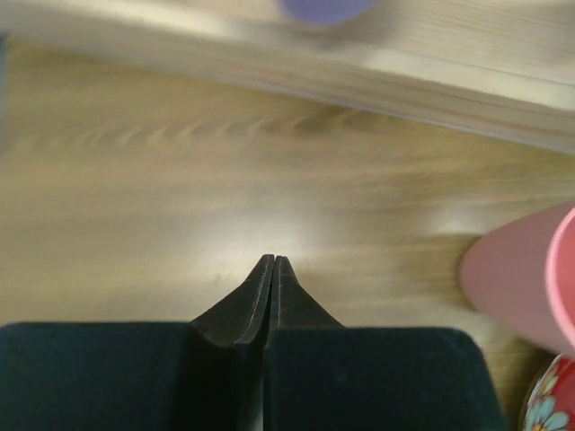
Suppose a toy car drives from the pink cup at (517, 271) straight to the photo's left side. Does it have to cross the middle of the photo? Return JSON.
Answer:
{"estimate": "yes"}
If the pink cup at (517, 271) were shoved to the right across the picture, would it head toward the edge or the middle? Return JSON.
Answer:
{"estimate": "the edge"}
